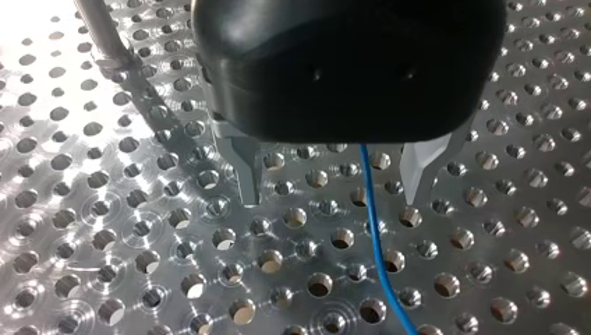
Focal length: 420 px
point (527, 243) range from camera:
0.159 metres
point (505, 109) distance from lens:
0.194 metres
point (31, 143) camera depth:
0.186 metres
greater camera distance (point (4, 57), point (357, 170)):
point (4, 57)
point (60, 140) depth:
0.187 metres
